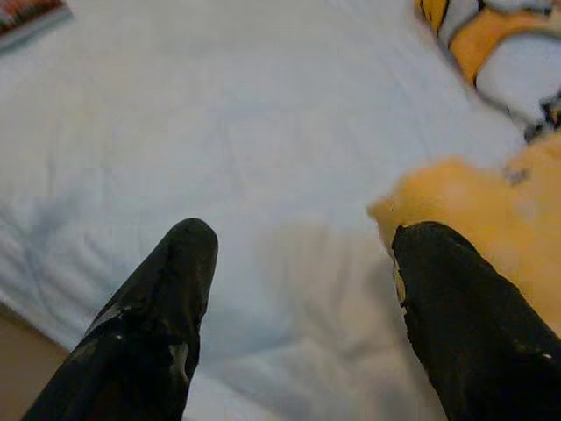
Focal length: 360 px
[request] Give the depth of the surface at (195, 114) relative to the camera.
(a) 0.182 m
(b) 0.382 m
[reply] b
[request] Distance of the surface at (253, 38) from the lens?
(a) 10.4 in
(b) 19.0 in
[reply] b
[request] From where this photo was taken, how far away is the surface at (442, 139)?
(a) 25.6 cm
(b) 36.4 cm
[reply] b
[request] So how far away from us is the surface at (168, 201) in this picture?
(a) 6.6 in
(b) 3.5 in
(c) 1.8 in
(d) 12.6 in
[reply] d
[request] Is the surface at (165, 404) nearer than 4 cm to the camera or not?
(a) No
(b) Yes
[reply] a
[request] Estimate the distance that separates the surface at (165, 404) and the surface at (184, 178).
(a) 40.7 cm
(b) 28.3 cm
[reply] b
